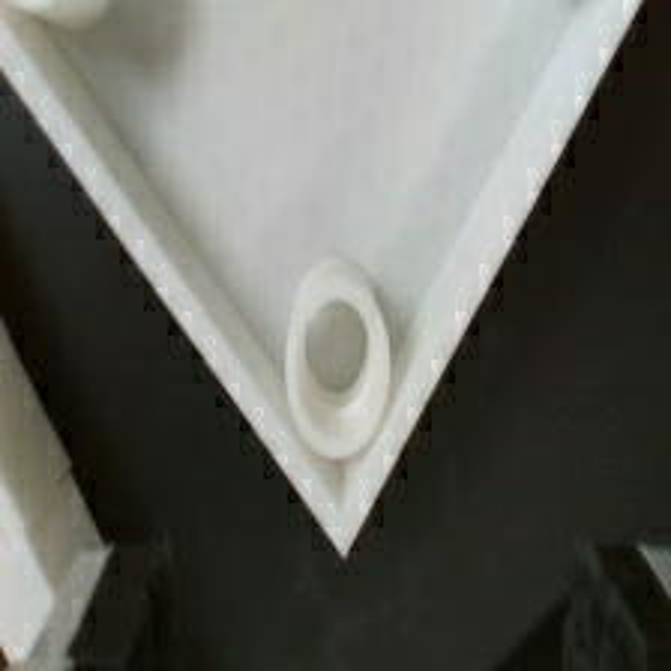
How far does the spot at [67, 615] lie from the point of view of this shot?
6.9 cm
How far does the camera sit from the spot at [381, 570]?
18.6 cm
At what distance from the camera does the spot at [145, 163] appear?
16.3 cm
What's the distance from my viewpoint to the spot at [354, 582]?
18.6 cm
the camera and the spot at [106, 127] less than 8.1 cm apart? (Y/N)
N
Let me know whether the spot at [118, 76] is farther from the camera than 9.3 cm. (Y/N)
Y
